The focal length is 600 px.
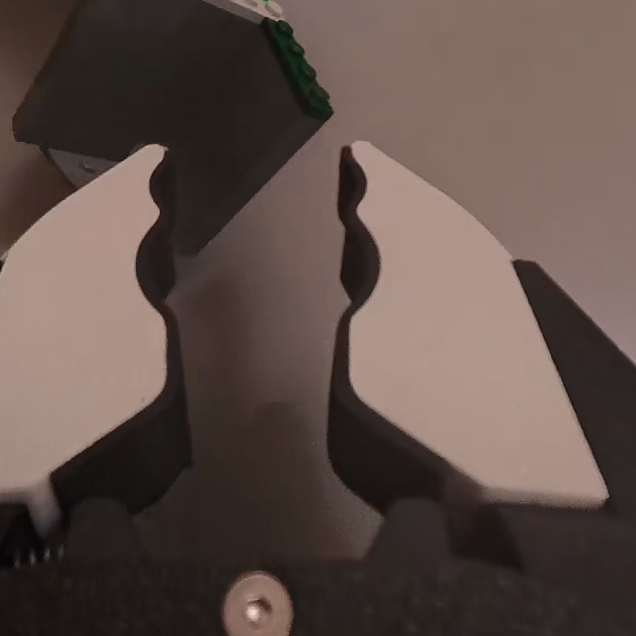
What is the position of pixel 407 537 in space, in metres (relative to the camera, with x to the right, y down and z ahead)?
(0.008, 0.020, 0.065)

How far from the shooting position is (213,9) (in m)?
0.129

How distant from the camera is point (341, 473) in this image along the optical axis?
0.278 ft

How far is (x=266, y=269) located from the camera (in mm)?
202

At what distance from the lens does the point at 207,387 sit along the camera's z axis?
18.9cm

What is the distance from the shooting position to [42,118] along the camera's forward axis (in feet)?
0.462

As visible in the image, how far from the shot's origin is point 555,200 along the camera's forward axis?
0.719 ft

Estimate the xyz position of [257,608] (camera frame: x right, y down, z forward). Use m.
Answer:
(-0.006, 0.024, 0.059)

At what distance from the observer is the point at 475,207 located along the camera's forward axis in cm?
21.6

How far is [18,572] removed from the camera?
0.055 metres

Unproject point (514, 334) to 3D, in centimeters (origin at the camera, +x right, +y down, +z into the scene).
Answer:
(2.6, 0.1, 8.6)

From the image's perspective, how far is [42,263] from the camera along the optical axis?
0.089m
